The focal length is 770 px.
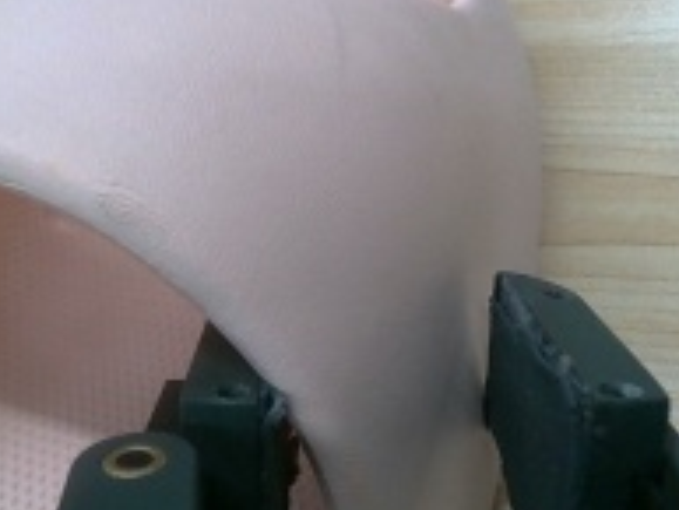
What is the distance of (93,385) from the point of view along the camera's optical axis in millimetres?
131

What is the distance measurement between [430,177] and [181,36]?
0.109 ft

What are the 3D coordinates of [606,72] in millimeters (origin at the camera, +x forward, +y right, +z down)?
(158, 54, -37)

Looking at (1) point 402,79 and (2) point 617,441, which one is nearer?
(2) point 617,441

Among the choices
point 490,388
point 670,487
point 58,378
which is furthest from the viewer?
point 58,378

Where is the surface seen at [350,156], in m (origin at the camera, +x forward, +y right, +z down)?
(0.085, 0.001, -0.011)

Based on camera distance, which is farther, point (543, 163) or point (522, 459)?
point (543, 163)

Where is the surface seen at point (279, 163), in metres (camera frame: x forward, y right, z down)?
(0.079, -0.006, -0.009)

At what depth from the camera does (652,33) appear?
16.0 cm

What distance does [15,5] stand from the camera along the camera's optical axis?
0.083m

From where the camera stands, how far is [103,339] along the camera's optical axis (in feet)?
0.457

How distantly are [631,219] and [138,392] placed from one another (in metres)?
0.093

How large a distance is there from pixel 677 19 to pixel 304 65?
0.106m

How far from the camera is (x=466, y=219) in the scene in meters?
0.100

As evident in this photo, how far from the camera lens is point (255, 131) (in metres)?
0.079

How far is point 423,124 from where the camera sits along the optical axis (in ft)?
0.316

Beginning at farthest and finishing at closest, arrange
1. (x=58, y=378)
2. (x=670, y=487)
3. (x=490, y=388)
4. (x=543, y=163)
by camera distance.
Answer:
(x=543, y=163) → (x=58, y=378) → (x=490, y=388) → (x=670, y=487)

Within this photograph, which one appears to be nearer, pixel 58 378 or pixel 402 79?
pixel 402 79

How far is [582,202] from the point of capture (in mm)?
145

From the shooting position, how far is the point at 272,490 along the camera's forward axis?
7.1 cm

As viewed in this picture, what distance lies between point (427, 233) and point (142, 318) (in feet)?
0.241
